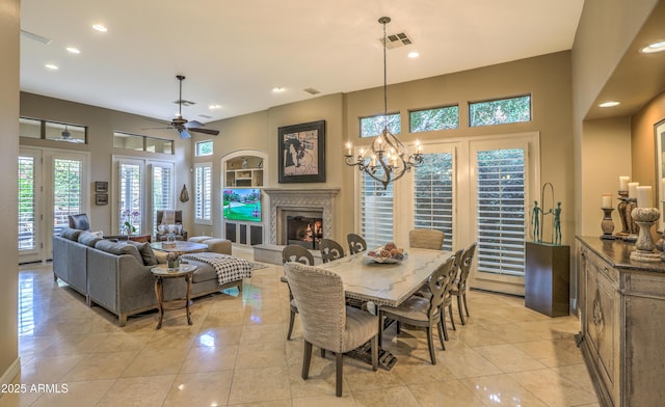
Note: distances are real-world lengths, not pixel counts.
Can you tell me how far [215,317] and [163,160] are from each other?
628cm

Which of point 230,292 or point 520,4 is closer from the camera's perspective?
point 520,4

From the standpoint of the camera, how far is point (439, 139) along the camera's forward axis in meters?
5.23

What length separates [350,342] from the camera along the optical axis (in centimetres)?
237

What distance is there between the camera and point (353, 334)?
240 cm

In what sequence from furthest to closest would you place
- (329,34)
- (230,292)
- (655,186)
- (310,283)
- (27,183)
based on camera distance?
(27,183) > (230,292) > (329,34) > (655,186) > (310,283)

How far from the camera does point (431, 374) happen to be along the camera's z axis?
265 centimetres

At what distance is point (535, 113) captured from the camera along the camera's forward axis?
4531 mm

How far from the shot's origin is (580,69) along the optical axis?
144 inches

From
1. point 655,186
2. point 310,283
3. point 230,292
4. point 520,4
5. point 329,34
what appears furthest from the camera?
point 230,292

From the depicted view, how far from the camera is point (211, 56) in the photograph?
4.63 meters

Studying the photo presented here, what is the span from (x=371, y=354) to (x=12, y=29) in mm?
3987

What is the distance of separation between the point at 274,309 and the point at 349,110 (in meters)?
3.97

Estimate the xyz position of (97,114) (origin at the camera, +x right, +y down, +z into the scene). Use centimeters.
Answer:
(-546, -206, 736)

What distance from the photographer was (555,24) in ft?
12.1

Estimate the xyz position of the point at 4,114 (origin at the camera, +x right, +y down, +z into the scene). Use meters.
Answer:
(-2.54, -0.69, 2.46)

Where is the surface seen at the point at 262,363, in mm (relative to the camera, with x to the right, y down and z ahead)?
(-623, 1425, 2814)

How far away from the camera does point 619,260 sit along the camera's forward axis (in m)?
2.05

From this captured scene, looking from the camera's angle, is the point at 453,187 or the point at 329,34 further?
the point at 453,187

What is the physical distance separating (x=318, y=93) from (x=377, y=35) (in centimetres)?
249

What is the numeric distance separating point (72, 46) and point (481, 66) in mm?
5892

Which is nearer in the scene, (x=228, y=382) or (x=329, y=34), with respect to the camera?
(x=228, y=382)

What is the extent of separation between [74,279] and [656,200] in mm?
6869
